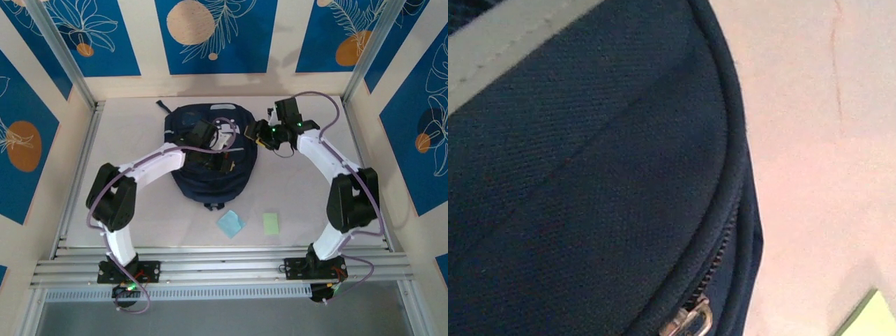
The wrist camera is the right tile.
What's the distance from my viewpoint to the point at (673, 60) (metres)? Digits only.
0.093

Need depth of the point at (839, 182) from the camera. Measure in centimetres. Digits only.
28.0

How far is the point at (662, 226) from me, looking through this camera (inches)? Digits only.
3.4

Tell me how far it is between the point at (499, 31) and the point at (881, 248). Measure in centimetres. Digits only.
28.3

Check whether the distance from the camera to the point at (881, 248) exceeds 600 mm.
No

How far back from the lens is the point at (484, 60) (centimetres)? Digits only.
7.7

